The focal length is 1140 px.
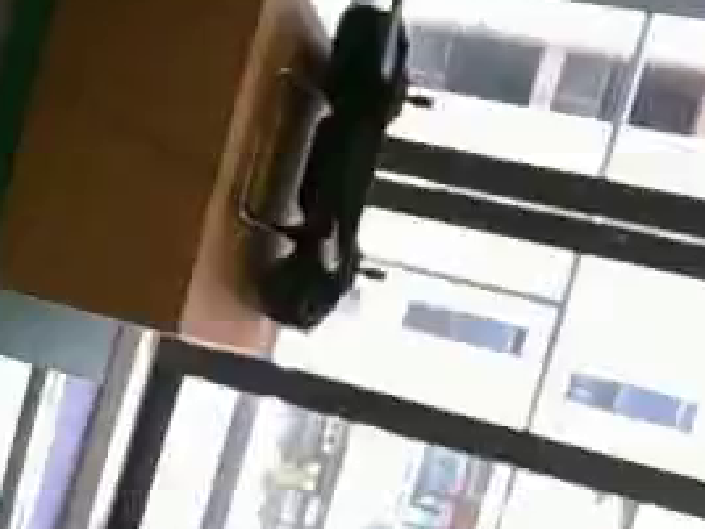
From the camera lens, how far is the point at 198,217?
1.922ft

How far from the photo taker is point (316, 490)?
291.5 cm

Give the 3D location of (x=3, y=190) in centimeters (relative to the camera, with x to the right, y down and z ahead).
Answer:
(-18.1, -4.0, 58.3)

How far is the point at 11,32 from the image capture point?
0.550m

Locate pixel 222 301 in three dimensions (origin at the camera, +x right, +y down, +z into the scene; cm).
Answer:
(-7.5, 2.1, 65.0)

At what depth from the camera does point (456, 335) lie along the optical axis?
114.64 inches

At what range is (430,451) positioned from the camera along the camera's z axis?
2.885m

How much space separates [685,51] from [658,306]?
0.587 meters

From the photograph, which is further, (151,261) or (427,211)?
(427,211)

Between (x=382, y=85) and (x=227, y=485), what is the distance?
95.65 inches

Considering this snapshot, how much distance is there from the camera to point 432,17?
303.8 cm

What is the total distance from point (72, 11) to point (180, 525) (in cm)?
252.7

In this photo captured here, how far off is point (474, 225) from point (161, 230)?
236.8 centimetres

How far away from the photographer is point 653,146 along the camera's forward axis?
9.452ft

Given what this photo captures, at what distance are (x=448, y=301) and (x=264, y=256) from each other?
2250mm

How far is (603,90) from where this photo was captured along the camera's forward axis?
293.0 cm

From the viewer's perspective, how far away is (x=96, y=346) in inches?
30.51

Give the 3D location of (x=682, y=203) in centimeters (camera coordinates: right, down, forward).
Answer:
(70.9, -12.2, 280.1)

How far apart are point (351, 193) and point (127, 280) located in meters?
0.137
